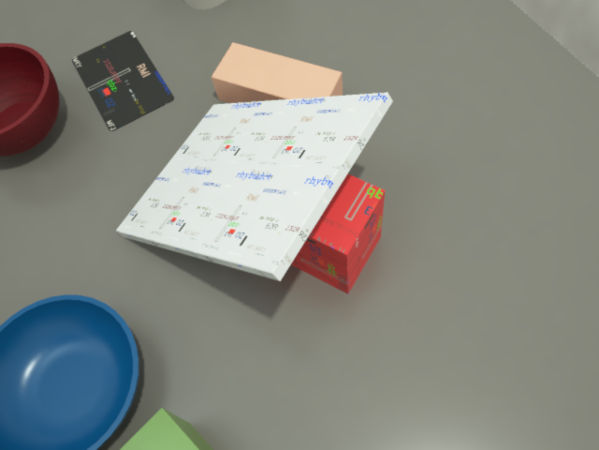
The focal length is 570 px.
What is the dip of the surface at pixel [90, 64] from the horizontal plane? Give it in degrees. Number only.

0

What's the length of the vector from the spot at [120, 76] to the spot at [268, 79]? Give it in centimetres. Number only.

12.7

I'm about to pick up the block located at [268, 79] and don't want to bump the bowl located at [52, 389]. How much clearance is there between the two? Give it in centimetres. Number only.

17.3

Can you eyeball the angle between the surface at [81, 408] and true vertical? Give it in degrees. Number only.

90

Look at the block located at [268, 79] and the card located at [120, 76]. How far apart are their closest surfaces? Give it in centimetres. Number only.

3.5

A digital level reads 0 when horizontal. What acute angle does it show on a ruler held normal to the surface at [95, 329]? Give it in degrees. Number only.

49

